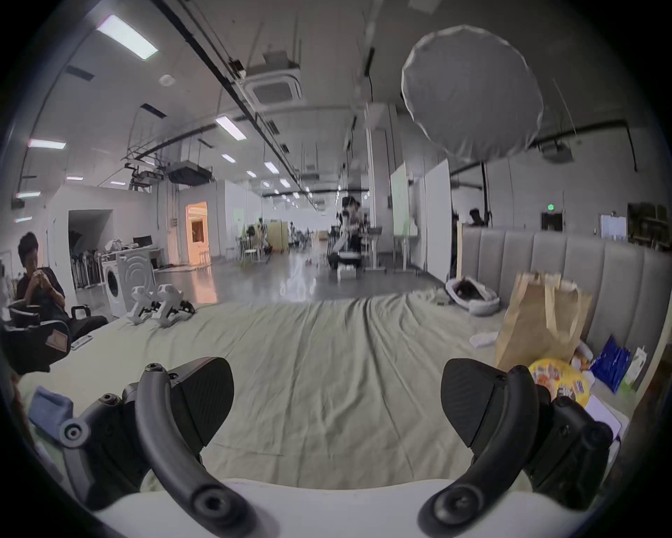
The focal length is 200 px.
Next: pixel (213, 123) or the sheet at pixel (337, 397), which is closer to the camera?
The sheet at pixel (337, 397), it seems.
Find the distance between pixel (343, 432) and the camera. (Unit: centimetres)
Somewhere near 27.9 centimetres.
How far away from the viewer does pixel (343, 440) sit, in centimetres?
26.0 centimetres, roughly.
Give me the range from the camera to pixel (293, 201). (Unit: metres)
I'd say 7.058 metres.
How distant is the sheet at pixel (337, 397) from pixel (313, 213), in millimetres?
About 7123 millimetres, straight-line.
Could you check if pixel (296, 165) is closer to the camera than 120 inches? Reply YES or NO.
NO.
